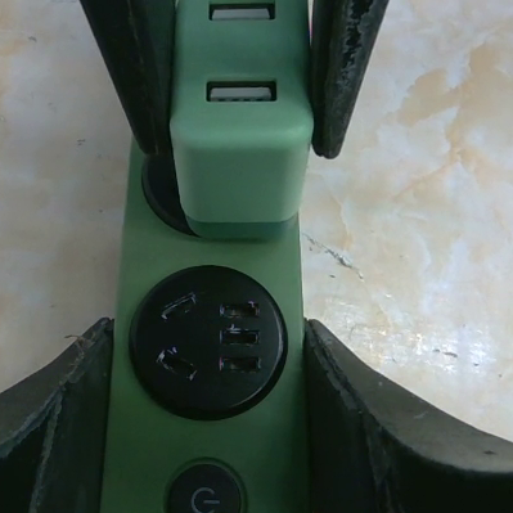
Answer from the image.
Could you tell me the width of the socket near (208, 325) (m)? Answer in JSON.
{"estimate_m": 0.035}

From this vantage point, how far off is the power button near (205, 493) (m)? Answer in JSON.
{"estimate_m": 0.115}

